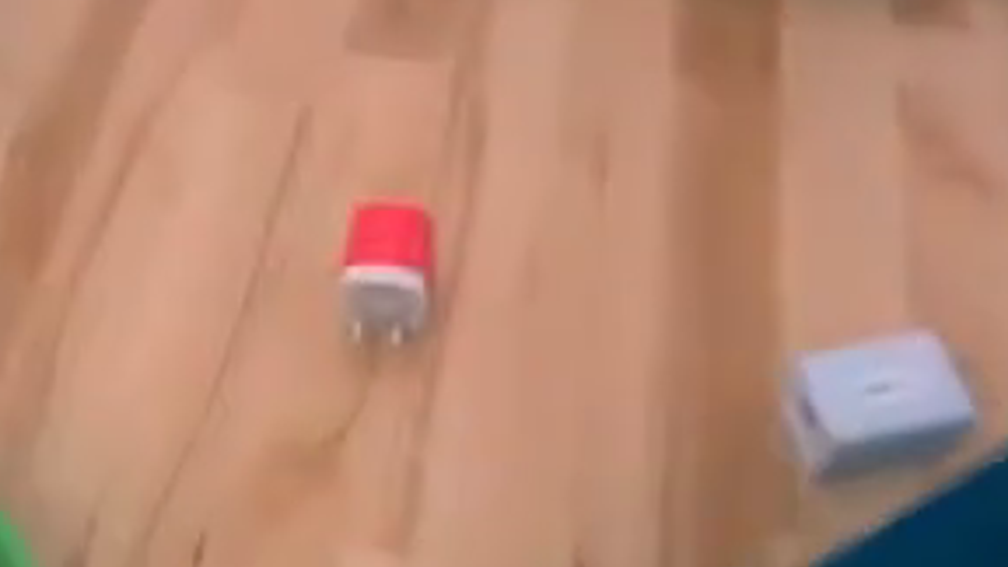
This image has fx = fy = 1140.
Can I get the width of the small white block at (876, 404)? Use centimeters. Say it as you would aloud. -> five centimetres
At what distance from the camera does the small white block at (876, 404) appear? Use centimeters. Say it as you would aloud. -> thirty-five centimetres
